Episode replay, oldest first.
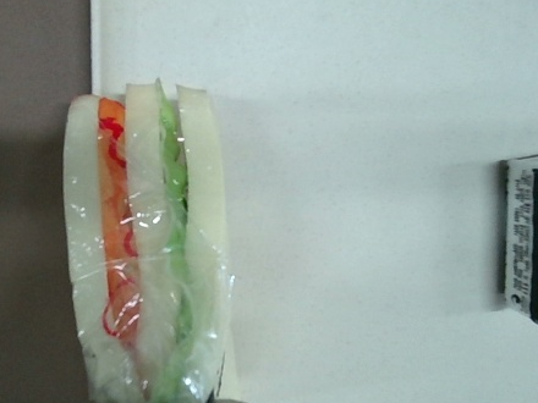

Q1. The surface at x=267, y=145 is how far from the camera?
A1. 8.0 in.

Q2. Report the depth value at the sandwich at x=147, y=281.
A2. 4.6 in.

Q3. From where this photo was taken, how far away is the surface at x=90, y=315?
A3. 4.5 in.

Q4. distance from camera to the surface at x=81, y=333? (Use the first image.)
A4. 4.5 in.

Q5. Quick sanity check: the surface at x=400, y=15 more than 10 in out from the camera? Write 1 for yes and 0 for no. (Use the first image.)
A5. 0

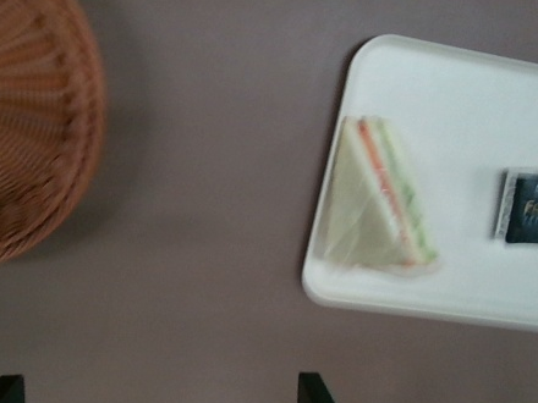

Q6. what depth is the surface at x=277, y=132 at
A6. 17.7 in.

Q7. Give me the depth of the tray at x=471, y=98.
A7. 18.5 in.

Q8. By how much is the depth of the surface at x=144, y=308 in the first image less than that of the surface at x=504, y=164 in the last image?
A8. 14.8 in.

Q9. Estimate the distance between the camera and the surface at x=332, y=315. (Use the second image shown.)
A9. 19.9 in.

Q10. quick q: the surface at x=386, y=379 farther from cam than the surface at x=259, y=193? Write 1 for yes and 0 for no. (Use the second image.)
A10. 1

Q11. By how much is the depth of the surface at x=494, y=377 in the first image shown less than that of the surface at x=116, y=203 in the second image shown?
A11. 7.3 in.

